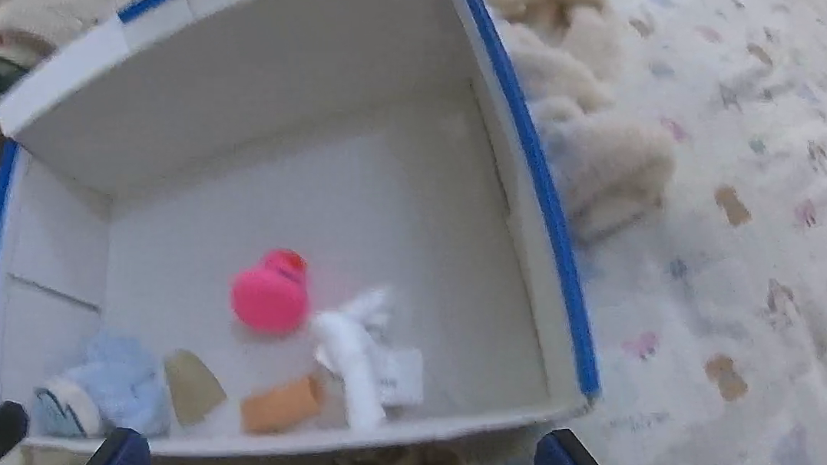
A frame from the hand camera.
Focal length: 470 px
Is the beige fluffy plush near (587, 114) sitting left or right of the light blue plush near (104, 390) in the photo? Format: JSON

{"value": "right"}

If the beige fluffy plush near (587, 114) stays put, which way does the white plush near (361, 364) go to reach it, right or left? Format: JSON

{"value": "right"}

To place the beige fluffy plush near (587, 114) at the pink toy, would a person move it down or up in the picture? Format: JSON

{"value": "down"}

